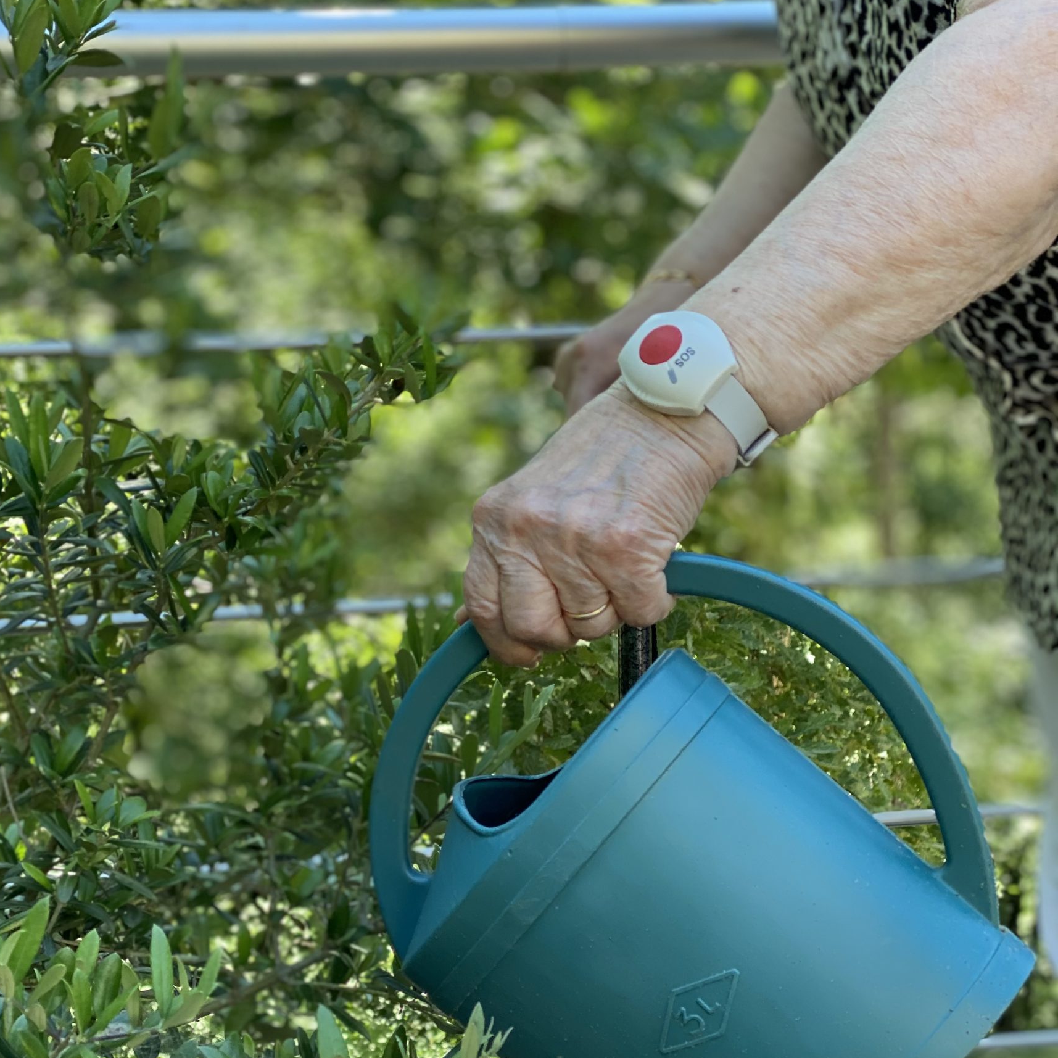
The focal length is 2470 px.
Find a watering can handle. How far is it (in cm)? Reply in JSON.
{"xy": [717, 586], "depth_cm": 87.9}
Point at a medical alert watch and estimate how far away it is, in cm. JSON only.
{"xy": [693, 376], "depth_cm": 87.5}
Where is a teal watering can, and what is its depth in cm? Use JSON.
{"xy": [689, 945], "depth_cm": 85.1}
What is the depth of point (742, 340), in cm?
87.7
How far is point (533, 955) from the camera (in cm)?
85.7
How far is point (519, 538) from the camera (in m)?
0.877
